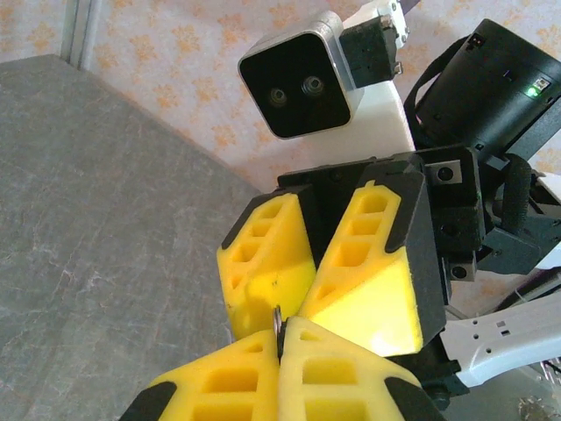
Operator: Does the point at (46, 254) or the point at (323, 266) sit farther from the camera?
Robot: the point at (46, 254)
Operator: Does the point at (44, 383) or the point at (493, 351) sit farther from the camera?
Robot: the point at (493, 351)
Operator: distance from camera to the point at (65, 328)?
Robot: 35.7 centimeters
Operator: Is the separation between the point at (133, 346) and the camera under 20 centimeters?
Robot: no
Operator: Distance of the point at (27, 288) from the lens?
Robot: 36.4 centimeters
